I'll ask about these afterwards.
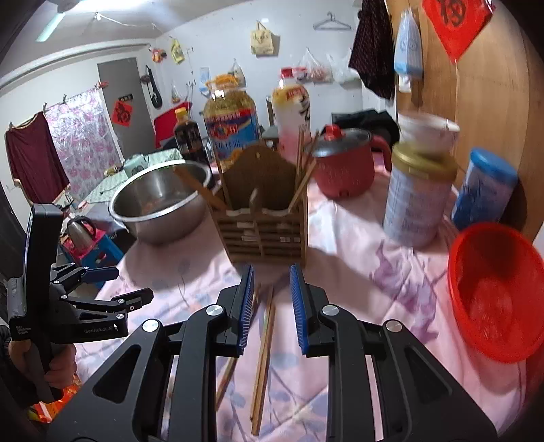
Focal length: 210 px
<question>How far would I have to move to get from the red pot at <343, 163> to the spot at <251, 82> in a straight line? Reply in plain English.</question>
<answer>It comes to 2377 mm.</answer>
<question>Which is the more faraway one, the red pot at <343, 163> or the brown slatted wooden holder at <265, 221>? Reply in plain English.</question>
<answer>The red pot is the more distant one.</answer>
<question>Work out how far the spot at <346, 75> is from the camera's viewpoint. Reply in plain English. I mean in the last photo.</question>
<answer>Roughly 1813 mm from the viewpoint.</answer>
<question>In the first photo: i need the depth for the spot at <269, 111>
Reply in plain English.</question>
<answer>Approximately 2363 mm.</answer>
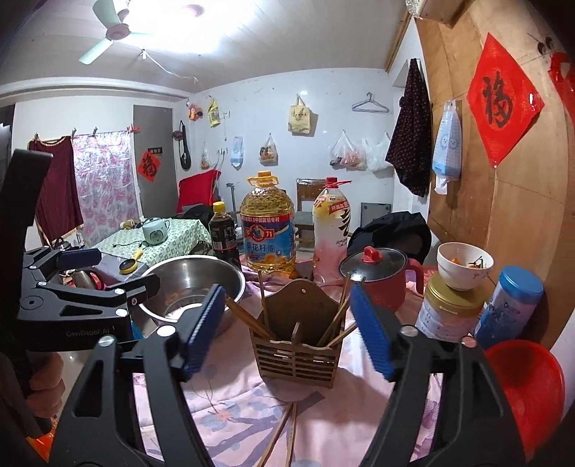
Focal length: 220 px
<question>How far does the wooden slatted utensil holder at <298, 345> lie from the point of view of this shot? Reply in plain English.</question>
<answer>Around 302 mm.</answer>
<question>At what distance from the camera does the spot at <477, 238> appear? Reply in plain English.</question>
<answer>About 569 mm.</answer>
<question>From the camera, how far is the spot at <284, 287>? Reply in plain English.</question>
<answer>Maybe 345 mm.</answer>
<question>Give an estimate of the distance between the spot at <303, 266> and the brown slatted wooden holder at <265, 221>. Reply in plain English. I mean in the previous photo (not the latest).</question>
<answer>roughly 109 mm</answer>
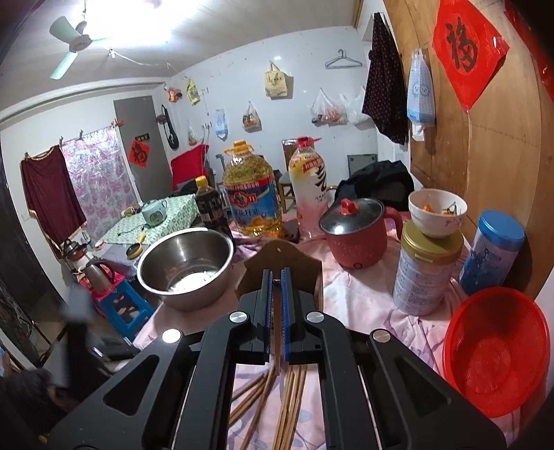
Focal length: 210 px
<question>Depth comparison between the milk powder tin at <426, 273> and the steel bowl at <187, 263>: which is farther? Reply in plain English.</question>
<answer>The steel bowl lies farther out.</answer>
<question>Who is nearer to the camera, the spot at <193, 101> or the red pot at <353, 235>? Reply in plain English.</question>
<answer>The closer one is the red pot at <353, 235>.</answer>
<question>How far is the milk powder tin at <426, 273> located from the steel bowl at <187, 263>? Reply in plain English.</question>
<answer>~630 mm</answer>
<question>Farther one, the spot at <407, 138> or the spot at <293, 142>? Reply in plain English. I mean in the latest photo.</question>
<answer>The spot at <293, 142> is deeper.</answer>
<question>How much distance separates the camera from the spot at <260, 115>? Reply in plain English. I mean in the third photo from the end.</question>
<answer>The depth is 2441 mm.</answer>
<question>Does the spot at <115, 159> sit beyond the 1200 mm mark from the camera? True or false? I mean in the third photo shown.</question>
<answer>true</answer>
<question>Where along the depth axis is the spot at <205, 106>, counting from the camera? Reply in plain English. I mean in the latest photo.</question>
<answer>Depth: 2494 mm.</answer>
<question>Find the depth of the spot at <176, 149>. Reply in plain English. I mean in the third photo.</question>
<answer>I'd say 2869 mm.</answer>
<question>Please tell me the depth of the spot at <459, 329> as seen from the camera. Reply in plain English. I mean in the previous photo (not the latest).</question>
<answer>It's 273 mm away.</answer>
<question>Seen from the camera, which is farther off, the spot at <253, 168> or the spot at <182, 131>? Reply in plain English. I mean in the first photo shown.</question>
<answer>The spot at <182, 131> lies farther out.</answer>
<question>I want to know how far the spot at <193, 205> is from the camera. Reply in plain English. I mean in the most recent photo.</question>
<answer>2013 mm.</answer>
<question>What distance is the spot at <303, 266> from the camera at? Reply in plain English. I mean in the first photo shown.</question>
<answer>I'd estimate 348 mm.</answer>
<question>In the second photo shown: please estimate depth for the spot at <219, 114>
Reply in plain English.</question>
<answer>2602 mm from the camera.</answer>
